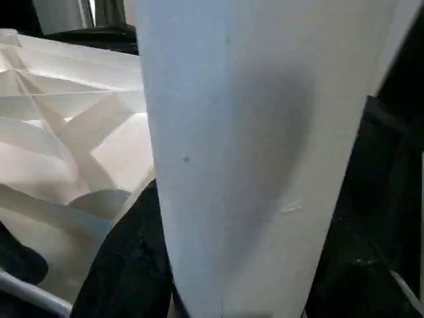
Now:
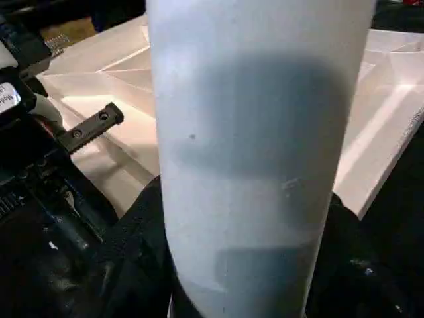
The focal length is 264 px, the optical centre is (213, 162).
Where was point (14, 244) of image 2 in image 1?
out of view
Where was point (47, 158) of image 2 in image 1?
out of view
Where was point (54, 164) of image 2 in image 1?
out of view
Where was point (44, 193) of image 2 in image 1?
out of view
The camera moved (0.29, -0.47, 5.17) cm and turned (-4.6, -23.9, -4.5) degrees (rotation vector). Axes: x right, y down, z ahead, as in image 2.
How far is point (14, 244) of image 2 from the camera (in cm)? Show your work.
Same point in image 1: out of view, so can't triangulate
Depth by eye: about 17.9 cm
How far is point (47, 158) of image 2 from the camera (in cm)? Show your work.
Same point in image 1: out of view, so can't triangulate
Depth by eye: about 16.3 cm
